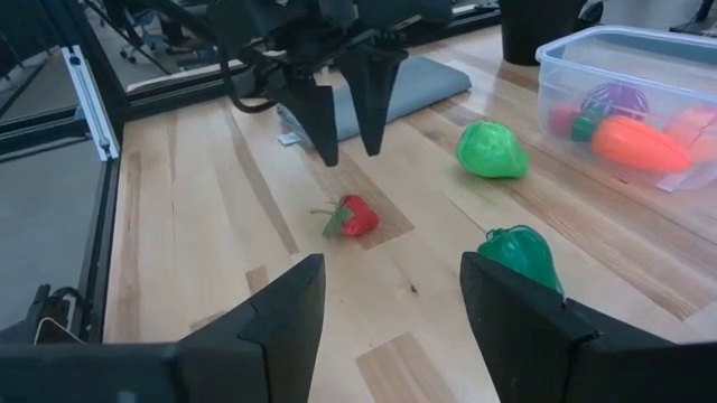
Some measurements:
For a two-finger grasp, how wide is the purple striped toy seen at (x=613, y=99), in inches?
The width across the purple striped toy seen at (x=613, y=99) works out to 1.0 inches.
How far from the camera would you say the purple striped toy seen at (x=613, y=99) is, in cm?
Measured from the camera, the purple striped toy seen at (x=613, y=99) is 29.1 centimeters away.
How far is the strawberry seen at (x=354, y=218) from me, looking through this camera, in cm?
The estimated depth of the strawberry seen at (x=354, y=218) from the camera is 27.4 centimeters.
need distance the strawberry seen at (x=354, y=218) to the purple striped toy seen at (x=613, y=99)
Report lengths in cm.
The actual distance between the strawberry seen at (x=354, y=218) and the purple striped toy seen at (x=613, y=99) is close to 23.0 centimeters.
